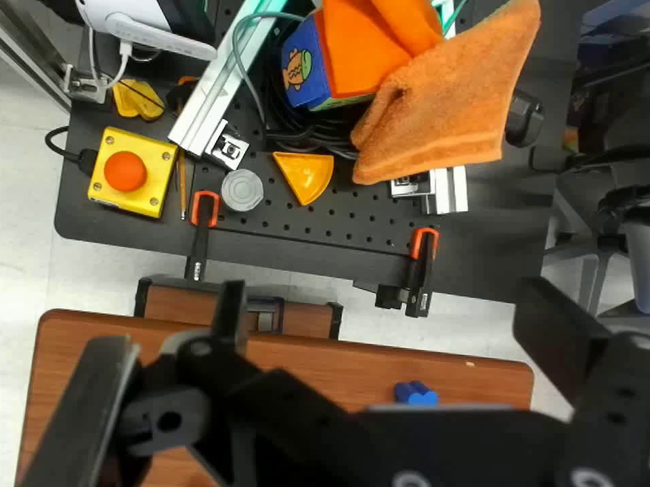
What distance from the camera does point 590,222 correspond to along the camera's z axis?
1.63 m

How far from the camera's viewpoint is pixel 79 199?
1.925ft

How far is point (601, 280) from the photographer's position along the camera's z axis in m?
1.62

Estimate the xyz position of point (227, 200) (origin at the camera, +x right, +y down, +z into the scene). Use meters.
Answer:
(-0.115, -0.051, 0.578)

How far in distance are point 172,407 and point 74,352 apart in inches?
18.81

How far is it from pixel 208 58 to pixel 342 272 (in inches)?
12.43

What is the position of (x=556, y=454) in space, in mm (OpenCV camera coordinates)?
(39, 36, 86)

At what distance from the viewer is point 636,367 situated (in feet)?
0.35

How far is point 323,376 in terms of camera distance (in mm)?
625

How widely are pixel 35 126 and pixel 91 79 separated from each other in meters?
0.80

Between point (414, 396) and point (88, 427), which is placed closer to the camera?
point (88, 427)

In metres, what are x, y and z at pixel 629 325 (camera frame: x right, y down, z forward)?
(0.678, 0.184, 1.154)

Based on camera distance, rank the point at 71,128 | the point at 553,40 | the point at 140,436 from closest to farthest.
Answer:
the point at 140,436 → the point at 71,128 → the point at 553,40

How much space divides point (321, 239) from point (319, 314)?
0.60 meters

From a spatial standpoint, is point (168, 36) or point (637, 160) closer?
point (168, 36)

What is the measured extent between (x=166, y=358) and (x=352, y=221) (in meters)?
0.56

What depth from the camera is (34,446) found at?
51.8 cm

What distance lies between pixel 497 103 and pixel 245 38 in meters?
0.29

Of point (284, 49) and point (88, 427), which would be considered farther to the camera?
point (284, 49)

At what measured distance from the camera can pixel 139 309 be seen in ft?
3.82

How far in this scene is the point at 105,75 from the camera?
0.56 metres

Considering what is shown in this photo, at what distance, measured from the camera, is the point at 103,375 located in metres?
0.10

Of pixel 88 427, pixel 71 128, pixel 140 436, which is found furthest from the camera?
pixel 71 128
